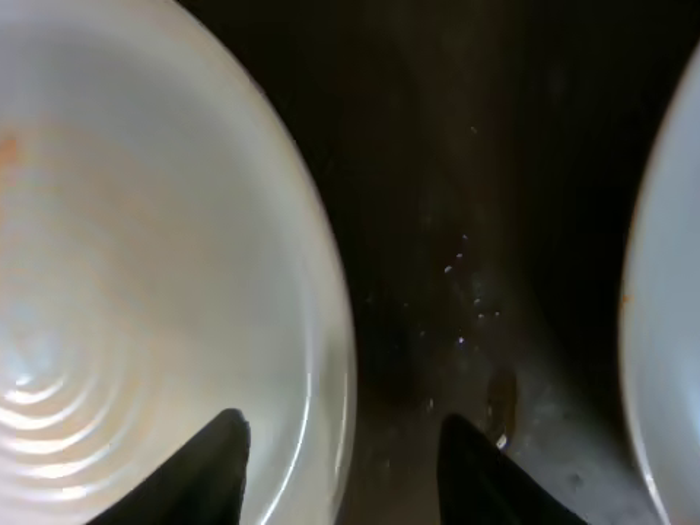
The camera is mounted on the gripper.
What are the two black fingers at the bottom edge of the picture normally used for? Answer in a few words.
Gripping objects
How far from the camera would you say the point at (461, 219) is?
109 mm
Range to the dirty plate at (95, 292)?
124 mm
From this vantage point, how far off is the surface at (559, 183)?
105 mm
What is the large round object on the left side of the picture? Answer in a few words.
A white plate
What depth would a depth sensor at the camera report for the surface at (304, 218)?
109 mm
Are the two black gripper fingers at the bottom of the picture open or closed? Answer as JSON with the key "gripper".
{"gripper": "open"}
